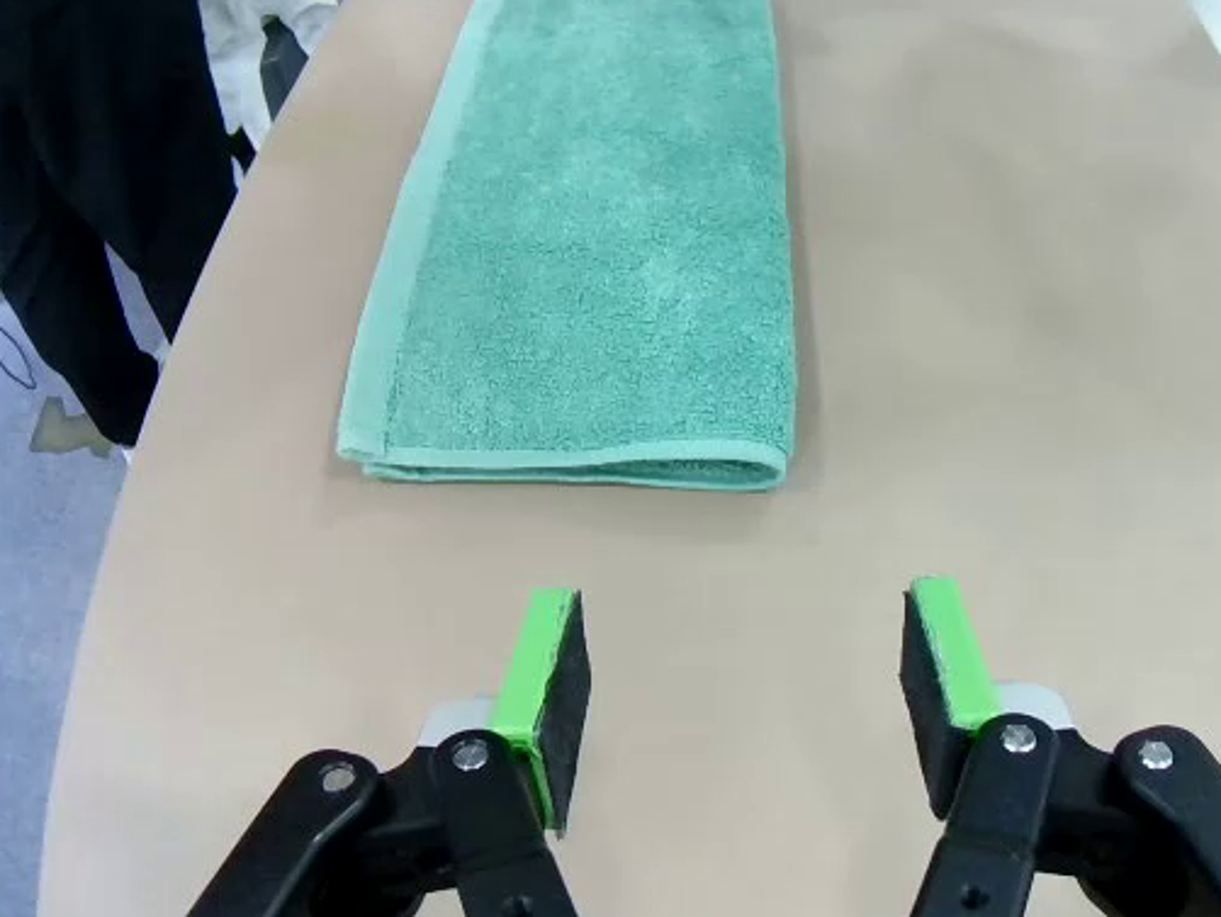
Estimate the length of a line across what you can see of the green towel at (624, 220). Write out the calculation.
True span ≈ 17.8 cm
Edge pixels: (392, 220), (784, 220)
Span in pixels = 784 − 392 = 392 px
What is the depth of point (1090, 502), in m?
0.34
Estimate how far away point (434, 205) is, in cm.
38.3
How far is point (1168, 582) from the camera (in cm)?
32.2
